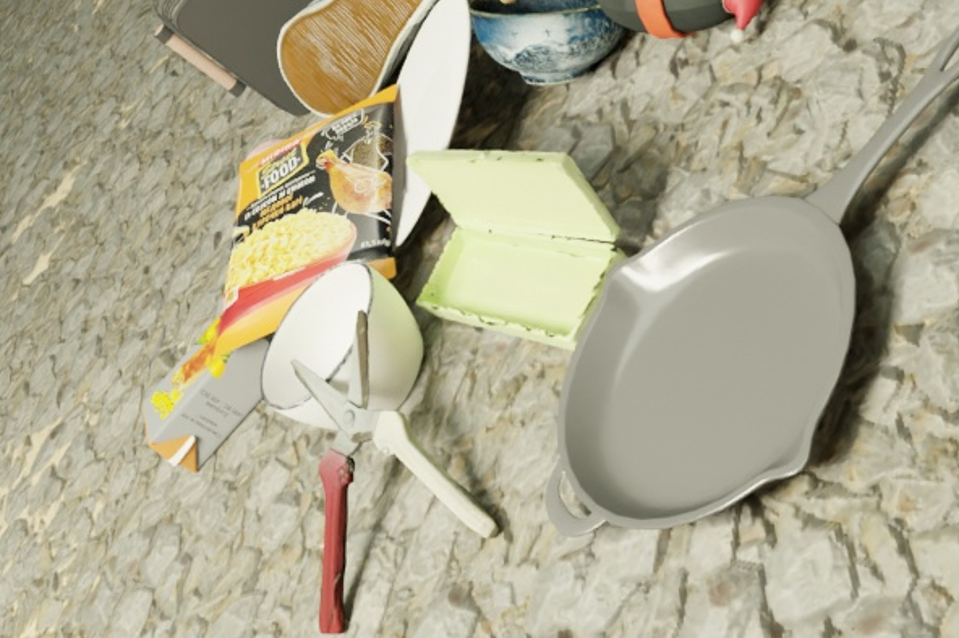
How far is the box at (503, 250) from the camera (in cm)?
95.5
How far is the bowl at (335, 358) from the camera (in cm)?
101.9
